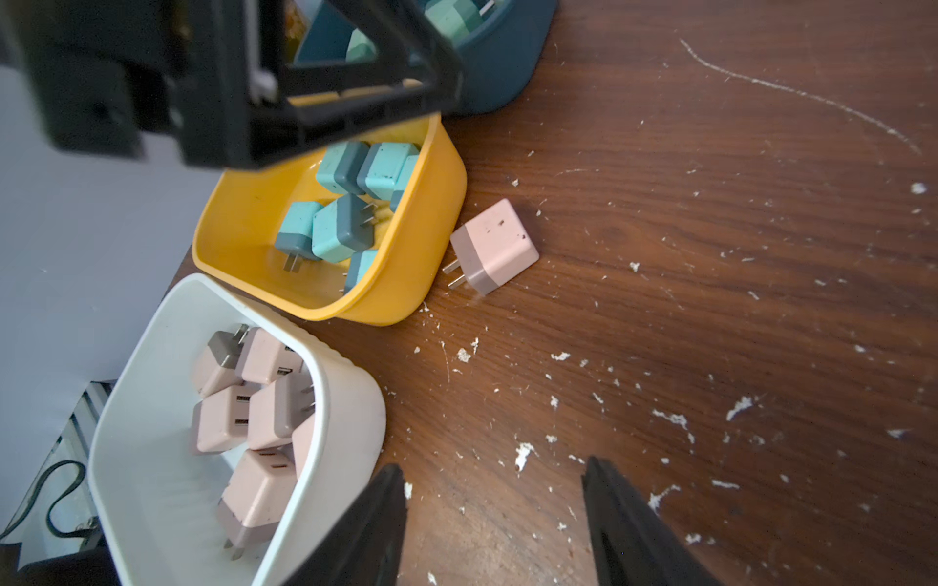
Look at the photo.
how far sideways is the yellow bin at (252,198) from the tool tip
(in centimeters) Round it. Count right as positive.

-24

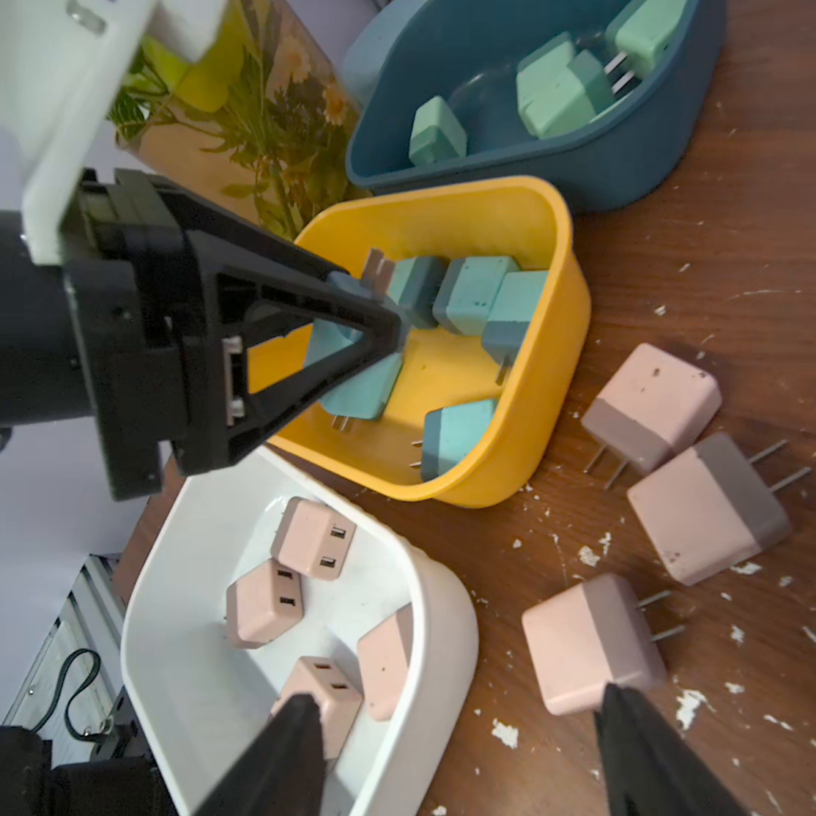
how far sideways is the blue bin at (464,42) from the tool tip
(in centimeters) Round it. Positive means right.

1

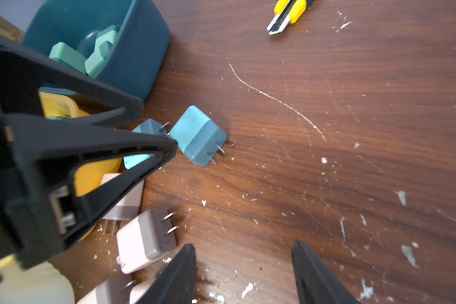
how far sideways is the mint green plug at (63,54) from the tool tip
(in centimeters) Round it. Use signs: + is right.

-28

